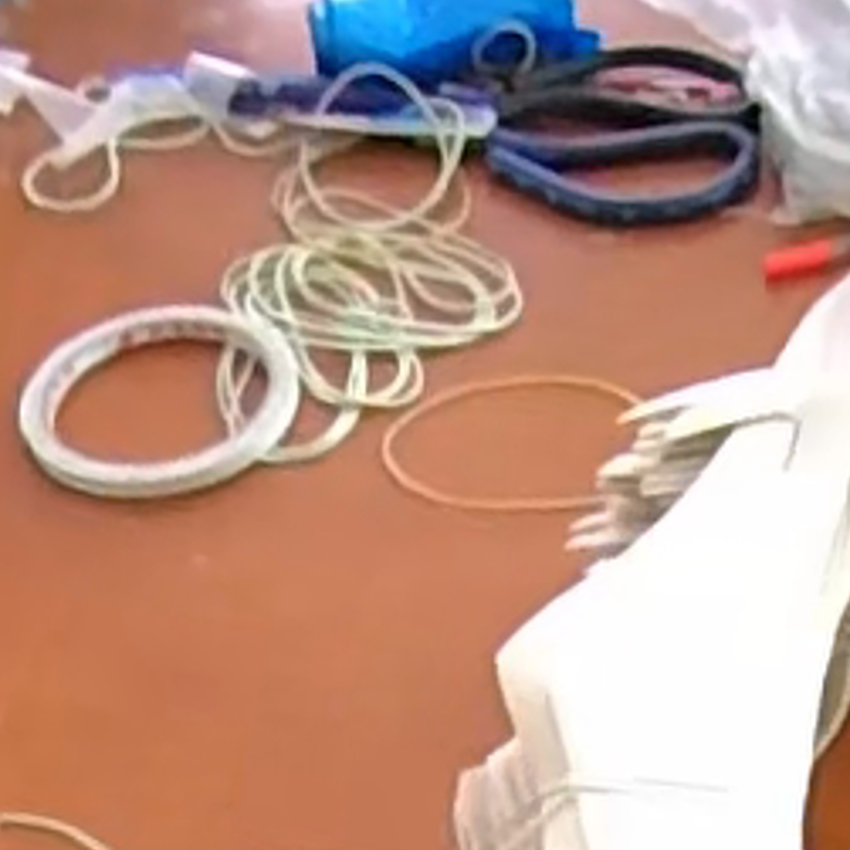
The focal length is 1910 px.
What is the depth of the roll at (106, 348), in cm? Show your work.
Edge pixels: (17, 426), (302, 378)
Actual size ~ 10.1 cm
Size in the image = sqrt((302 - 17)**2 + (426 - 378)**2) = 289 px
Distance from the camera = focal length * actual size / size in the image = 1910 * 10.1 / 289 = 66.8 cm
